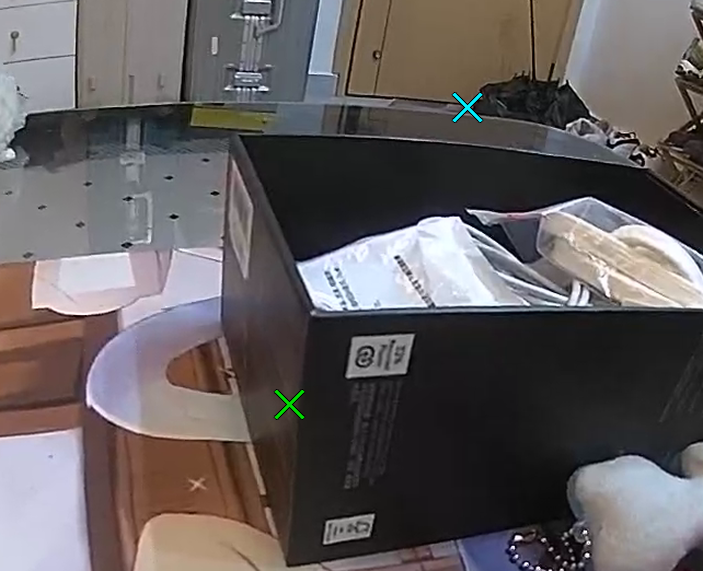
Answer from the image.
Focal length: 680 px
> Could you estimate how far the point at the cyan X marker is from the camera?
About 2.566 m.
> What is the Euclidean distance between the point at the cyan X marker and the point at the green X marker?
About 2.572 m.
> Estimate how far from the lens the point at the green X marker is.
About 0.143 m.
